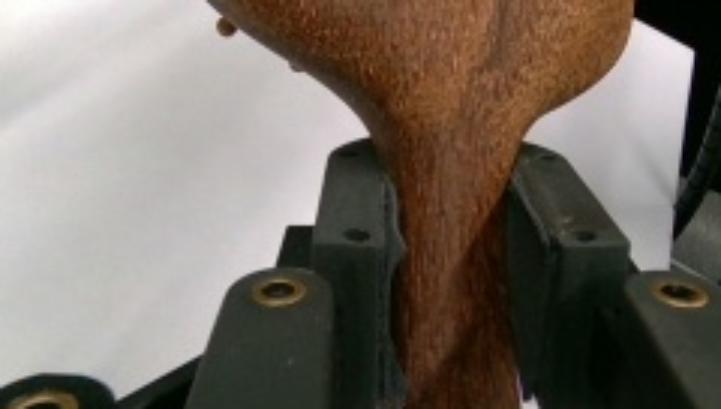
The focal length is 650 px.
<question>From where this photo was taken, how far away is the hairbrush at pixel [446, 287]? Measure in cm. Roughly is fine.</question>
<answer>9 cm</answer>
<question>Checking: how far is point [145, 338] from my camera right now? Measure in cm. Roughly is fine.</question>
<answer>20 cm</answer>
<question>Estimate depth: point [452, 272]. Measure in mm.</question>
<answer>91 mm</answer>
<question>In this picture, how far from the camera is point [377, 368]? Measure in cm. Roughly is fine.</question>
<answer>8 cm</answer>
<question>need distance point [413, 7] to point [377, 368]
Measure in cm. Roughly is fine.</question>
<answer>5 cm</answer>
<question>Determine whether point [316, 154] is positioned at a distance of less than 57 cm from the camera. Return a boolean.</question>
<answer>True</answer>
